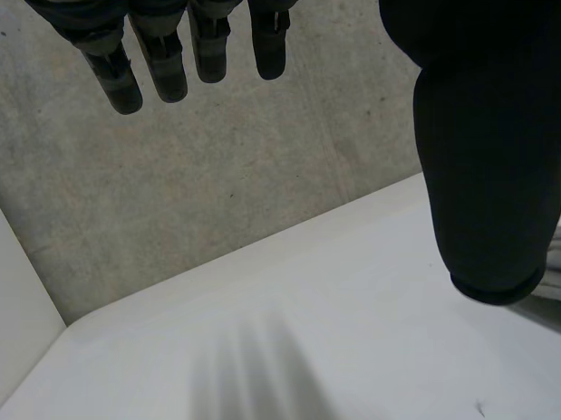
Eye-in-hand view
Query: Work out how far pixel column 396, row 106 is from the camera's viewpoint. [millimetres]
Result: Approx. 749 millimetres.
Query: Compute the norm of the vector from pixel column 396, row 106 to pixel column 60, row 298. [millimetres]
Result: Approx. 764 millimetres.
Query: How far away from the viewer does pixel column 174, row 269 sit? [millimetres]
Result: Approx. 698 millimetres.
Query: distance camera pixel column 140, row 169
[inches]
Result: Approx. 25.7 inches.
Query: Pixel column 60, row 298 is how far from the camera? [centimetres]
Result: Approx. 65.7 centimetres.
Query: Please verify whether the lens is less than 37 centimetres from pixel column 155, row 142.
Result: No.
